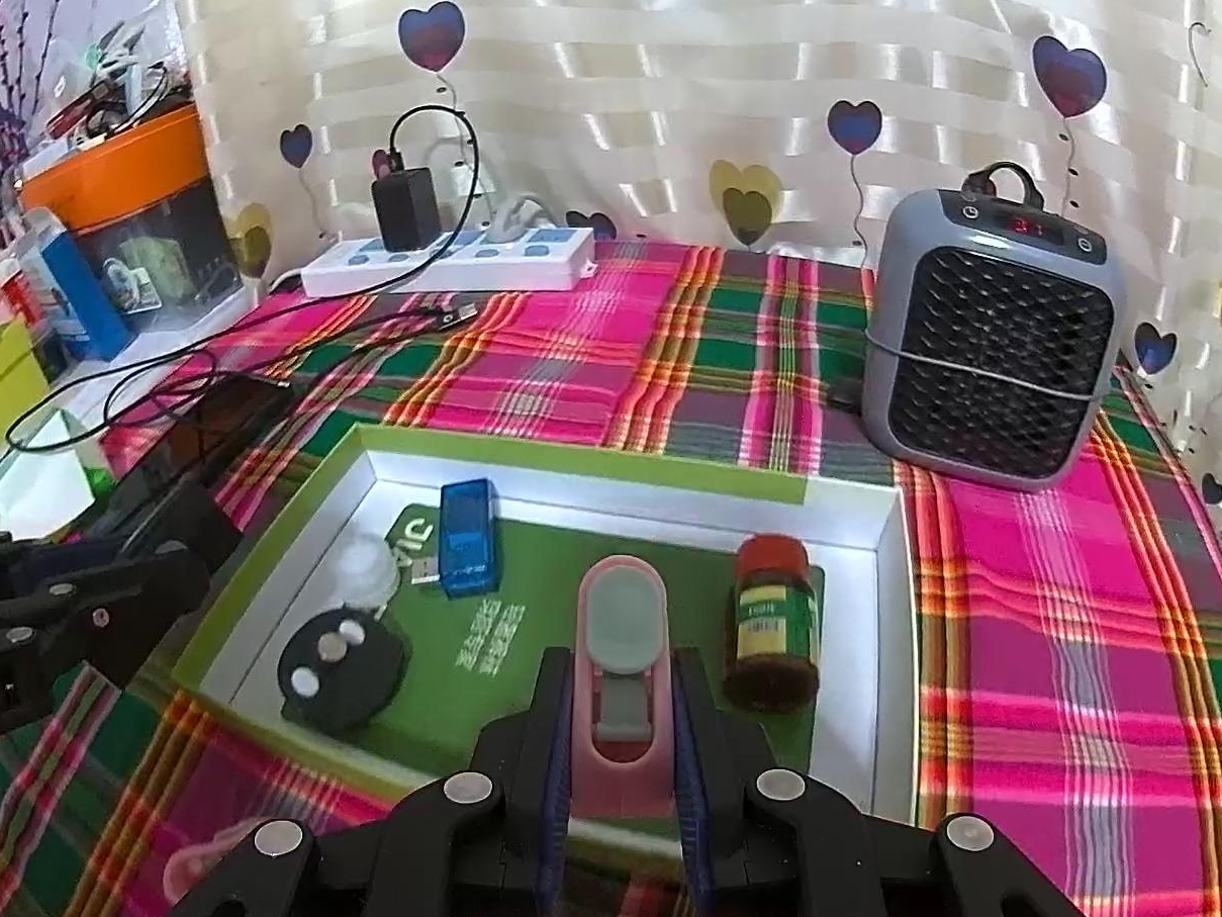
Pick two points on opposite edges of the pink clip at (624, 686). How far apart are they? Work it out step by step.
Real span ≈ 1.8 cm
Opposite edges: (573, 686), (671, 686)
Span in pixels = 671 - 573 = 98 px
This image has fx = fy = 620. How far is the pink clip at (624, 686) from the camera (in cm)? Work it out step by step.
Depth = focal length * real span / span in pixels = 620 * 1.8 / 98 = 11.4 cm
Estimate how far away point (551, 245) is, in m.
0.446
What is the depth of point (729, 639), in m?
0.198
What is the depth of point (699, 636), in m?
0.219
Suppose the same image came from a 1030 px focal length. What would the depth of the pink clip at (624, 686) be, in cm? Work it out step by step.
Depth = focal length * real span / span in pixels = 1030 * 1.8 / 98 = 18.9 cm
